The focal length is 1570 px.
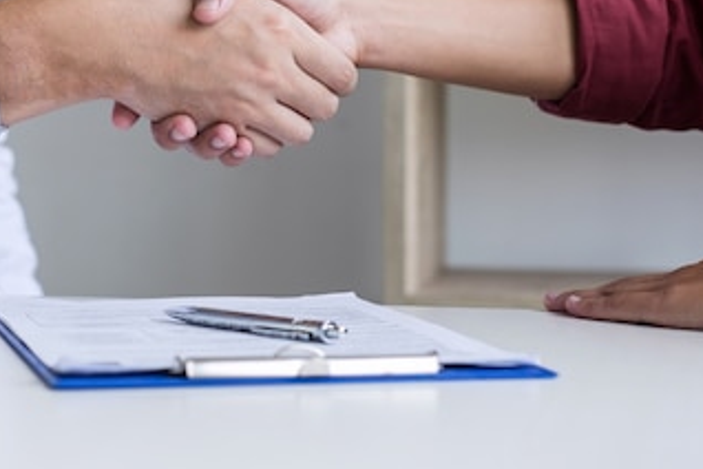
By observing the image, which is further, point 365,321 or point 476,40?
point 476,40

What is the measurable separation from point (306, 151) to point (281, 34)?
1.05 meters

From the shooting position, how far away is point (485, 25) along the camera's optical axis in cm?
151

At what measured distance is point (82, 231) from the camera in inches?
105

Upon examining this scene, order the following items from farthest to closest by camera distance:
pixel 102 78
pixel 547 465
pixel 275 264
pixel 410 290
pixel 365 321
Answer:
pixel 275 264 → pixel 410 290 → pixel 102 78 → pixel 365 321 → pixel 547 465

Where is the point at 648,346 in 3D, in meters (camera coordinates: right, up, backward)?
(0.20, -0.07, -1.06)

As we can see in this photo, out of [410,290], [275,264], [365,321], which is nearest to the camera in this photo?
[365,321]

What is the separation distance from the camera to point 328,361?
2.84 feet

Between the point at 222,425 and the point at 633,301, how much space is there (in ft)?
1.78

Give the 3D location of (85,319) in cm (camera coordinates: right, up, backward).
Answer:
(-18, -6, -106)

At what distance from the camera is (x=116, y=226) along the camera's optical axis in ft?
8.67

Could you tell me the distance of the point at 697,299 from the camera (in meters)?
1.16

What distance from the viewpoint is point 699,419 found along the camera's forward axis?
2.59 feet

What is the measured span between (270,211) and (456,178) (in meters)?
0.31

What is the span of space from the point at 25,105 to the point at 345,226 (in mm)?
1246

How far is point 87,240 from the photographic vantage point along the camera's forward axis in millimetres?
2655

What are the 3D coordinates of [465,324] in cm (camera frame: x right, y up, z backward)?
(8, -7, -119)

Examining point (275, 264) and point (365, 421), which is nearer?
point (365, 421)

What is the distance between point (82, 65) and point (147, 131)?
4.24ft

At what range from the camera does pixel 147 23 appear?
140cm

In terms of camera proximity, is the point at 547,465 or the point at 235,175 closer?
the point at 547,465

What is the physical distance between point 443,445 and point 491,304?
1396mm

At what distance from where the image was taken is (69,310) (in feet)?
3.66
